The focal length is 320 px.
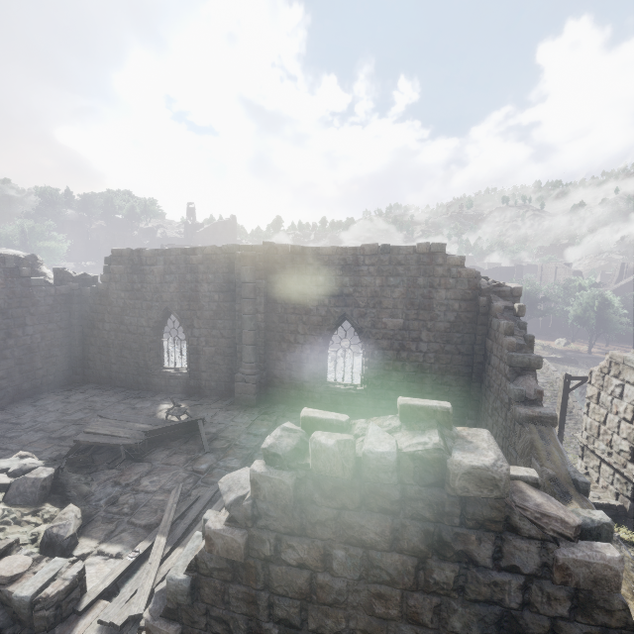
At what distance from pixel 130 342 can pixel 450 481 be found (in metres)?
16.3

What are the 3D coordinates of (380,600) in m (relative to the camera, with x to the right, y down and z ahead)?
(0.70, 3.13, 3.50)

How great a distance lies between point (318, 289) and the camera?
1308 cm

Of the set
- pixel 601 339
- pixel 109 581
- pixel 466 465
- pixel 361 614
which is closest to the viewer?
pixel 466 465

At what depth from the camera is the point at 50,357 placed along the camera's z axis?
1504cm

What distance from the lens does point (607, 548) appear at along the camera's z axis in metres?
3.00

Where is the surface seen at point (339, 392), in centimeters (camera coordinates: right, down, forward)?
(94, 320, 1337)

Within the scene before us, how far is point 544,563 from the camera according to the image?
308 cm

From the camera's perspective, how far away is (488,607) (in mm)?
3242

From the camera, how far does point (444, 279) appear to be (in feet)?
39.1

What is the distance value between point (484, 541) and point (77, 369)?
18.9 meters

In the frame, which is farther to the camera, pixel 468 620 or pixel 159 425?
pixel 159 425

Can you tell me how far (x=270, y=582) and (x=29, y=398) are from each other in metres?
16.0

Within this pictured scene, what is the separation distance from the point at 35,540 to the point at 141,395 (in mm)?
8961

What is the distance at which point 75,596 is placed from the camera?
5.28 meters

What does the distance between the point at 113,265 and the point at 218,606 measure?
15.3 metres

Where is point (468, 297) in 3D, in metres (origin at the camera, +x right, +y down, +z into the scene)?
(5.65, -0.72, 11.86)

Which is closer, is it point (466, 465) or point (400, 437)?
point (466, 465)

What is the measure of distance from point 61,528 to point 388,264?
11788 mm

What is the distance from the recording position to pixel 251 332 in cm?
1347

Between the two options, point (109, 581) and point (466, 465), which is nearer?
point (466, 465)

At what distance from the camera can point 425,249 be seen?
11.8m

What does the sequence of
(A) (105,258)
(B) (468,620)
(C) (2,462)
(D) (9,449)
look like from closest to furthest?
(B) (468,620) < (C) (2,462) < (D) (9,449) < (A) (105,258)
